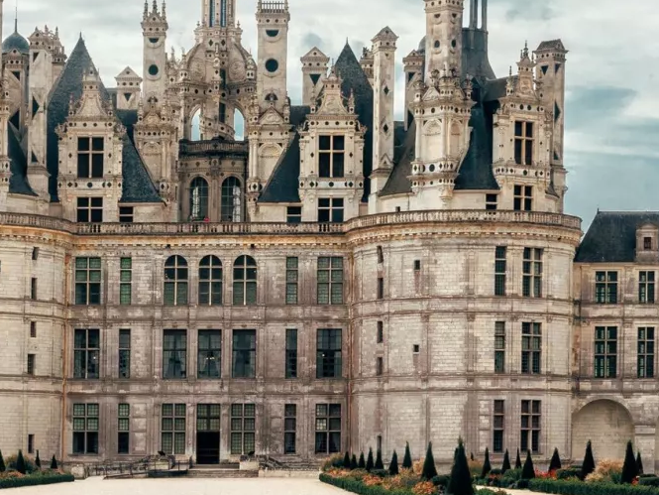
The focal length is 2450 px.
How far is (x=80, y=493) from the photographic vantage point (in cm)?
7798

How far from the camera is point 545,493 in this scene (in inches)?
3016

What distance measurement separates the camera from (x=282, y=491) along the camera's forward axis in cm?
7971

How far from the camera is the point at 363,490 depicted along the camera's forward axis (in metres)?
76.2

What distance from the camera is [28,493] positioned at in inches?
3102
